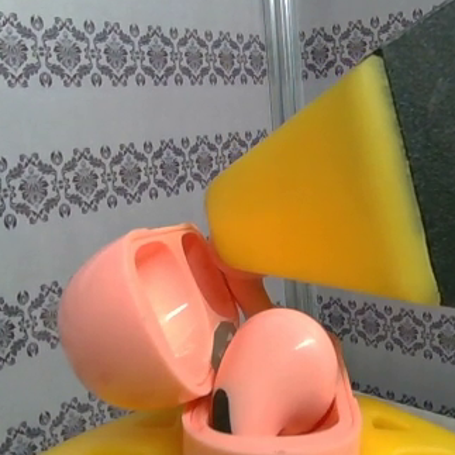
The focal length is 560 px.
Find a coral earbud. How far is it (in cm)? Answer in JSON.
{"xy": [273, 386], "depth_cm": 6.4}
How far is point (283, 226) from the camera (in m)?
0.087
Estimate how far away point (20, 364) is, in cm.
55.5
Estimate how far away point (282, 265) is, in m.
0.088
